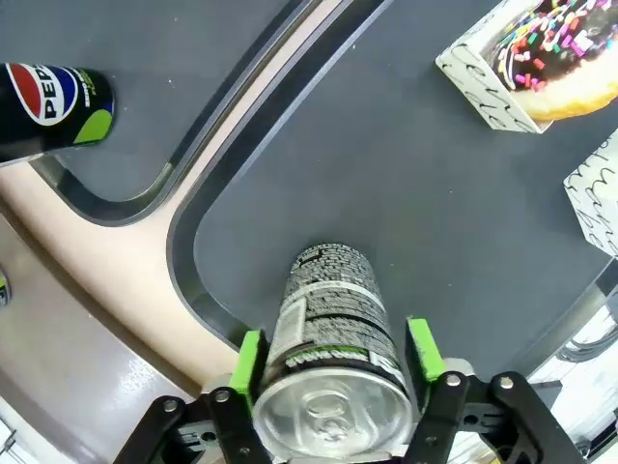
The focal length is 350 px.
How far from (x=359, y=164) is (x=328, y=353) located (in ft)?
0.393

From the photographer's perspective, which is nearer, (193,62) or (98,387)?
(193,62)

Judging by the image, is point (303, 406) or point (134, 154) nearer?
point (303, 406)

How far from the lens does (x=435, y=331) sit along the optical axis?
225mm

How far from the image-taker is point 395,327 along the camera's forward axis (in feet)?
0.739

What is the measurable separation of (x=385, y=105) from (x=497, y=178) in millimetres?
80

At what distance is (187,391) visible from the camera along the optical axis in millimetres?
248

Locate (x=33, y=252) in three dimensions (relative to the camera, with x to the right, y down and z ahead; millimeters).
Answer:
(-225, 2, 214)

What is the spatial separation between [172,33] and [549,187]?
0.816 ft

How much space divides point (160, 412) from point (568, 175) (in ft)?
0.810

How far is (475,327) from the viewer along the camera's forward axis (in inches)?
8.77

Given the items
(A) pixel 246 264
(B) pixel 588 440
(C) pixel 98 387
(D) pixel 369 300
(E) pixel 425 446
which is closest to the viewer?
(E) pixel 425 446

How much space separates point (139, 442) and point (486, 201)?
20.6 centimetres

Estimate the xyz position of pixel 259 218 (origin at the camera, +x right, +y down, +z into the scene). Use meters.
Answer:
(-0.034, -0.018, 0.203)

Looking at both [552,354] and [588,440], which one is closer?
[552,354]

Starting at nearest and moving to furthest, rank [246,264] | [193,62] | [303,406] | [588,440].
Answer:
[303,406]
[193,62]
[246,264]
[588,440]

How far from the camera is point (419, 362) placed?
110mm

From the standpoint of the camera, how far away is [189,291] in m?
0.215

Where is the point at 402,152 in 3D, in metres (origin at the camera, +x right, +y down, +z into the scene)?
(0.048, -0.054, 0.185)

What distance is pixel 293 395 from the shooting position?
0.316ft

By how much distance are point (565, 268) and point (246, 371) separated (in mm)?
223

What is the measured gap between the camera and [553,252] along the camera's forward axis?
0.200 meters

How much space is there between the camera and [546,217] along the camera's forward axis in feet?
0.629
